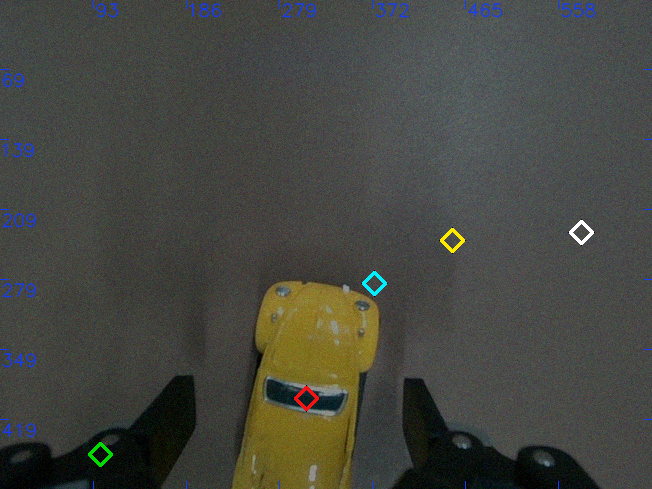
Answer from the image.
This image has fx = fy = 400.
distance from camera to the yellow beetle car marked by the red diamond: 13.1 centimetres.
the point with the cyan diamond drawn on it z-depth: 16.0 centimetres.
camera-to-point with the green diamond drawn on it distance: 10.2 centimetres.
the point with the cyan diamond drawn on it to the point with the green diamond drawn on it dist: 10.5 centimetres.
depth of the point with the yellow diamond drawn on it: 15.9 centimetres.
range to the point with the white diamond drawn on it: 15.8 centimetres.
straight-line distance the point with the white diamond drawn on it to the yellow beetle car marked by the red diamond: 12.6 centimetres.
